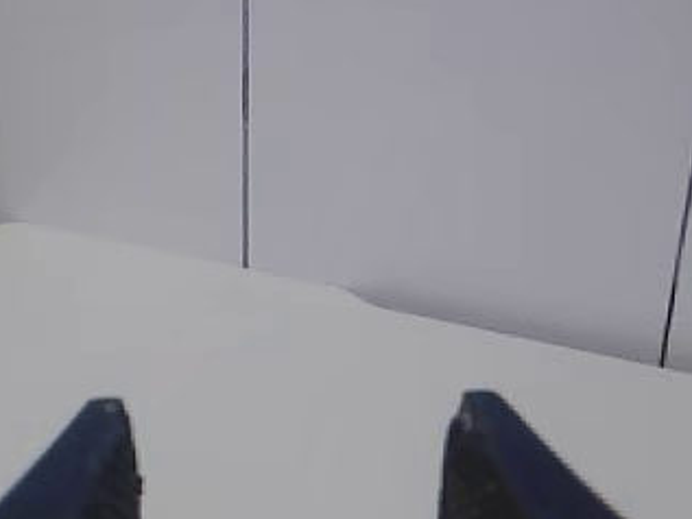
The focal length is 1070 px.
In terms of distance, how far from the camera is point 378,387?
2.897ft

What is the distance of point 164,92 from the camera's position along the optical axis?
3.383ft

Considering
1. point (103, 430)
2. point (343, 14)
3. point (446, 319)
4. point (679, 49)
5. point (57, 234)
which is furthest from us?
point (57, 234)

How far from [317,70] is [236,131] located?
0.110m

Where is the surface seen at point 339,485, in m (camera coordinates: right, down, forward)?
(-0.005, 0.157, 0.759)

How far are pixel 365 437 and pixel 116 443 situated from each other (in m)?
0.720

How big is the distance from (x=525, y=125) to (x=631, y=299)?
178 millimetres

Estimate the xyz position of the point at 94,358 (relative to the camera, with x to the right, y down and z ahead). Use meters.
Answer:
(-0.214, 0.084, 0.908)

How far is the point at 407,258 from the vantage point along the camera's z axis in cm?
100.9

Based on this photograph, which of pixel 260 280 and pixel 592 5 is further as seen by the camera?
pixel 260 280

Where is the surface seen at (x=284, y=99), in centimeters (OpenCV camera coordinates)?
(-5.7, -14.9, 98.4)

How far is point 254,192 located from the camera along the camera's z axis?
1042 millimetres

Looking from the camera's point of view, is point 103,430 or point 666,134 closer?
point 103,430

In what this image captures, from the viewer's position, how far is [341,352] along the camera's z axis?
0.934 meters

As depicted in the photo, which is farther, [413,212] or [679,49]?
[413,212]

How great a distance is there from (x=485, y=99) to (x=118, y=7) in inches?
14.42

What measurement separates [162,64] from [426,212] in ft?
0.959

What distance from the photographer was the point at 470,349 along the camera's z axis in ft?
3.101

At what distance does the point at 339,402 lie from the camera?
85.7 centimetres

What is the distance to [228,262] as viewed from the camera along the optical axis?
1.090m

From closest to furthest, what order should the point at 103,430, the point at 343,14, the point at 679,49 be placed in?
the point at 103,430 → the point at 679,49 → the point at 343,14

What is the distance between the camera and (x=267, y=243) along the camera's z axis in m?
1.062

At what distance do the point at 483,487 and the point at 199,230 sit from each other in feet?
3.279
